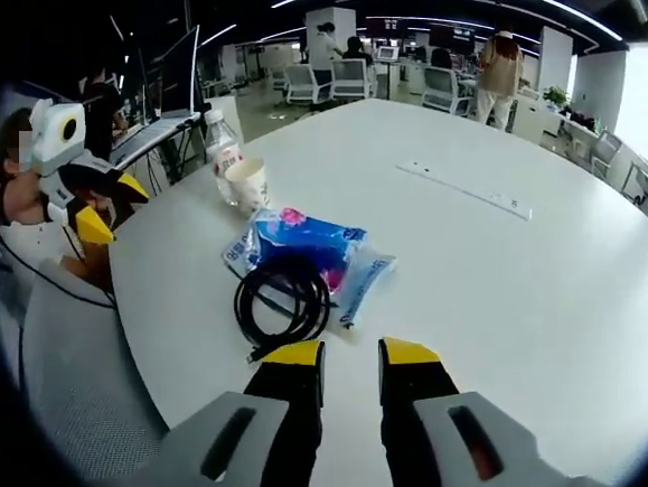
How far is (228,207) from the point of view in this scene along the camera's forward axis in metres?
0.410

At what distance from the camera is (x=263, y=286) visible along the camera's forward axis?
266 millimetres

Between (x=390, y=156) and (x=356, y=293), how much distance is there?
37.4cm

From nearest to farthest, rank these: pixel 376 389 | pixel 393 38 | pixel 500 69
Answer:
pixel 376 389 < pixel 500 69 < pixel 393 38

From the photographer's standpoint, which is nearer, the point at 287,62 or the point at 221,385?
the point at 221,385

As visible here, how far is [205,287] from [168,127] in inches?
17.43

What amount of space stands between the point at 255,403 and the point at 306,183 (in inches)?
16.40

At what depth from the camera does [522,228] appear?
0.968 ft

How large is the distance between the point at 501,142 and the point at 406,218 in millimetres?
584

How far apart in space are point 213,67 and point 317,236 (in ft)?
20.887

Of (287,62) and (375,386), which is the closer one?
(375,386)

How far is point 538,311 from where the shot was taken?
195mm

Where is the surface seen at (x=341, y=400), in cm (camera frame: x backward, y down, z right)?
(-18.0, 14.3, 1.3)

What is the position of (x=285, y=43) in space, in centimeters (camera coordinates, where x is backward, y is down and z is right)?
(-405.8, -472.0, -104.2)

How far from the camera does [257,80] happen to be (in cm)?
459.6

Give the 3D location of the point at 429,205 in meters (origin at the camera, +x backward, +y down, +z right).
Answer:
(-0.359, -0.062, 0.173)

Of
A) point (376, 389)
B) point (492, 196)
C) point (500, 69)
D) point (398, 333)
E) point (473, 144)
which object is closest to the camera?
point (376, 389)

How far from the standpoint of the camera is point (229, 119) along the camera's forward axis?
168.0cm

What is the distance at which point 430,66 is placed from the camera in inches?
69.77

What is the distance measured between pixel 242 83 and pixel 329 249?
625.9 cm

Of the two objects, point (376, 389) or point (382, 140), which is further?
point (382, 140)

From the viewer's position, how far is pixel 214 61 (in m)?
4.010

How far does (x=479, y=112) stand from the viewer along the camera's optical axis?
1.763 metres
